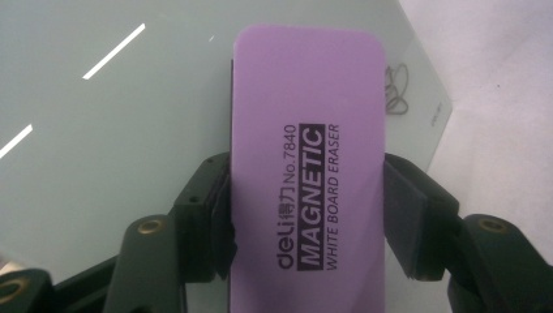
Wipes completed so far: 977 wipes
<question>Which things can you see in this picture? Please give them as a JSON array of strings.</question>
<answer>["purple magnetic whiteboard eraser", "black gripper fingers", "pale grey glossy board", "dark scribble", "white surface"]</answer>
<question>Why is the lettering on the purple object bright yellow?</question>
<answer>The lettering isn't yellow; it's dark, with one word in purple on a dark band.</answer>
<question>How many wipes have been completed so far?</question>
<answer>So far, 977 wipes have been completed.</answer>
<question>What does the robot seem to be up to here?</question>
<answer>It seems to be getting ready to wipe a scribble off a board with an eraser.</answer>
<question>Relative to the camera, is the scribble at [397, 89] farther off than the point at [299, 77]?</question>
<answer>yes</answer>
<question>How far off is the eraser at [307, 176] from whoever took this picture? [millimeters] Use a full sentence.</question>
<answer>Measured from the camera, the eraser at [307, 176] is 80 mm away.</answer>
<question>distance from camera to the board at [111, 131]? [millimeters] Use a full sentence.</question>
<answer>The range from the camera to the board at [111, 131] is 91 mm.</answer>
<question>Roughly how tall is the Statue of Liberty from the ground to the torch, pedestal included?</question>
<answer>About 93 metres</answer>
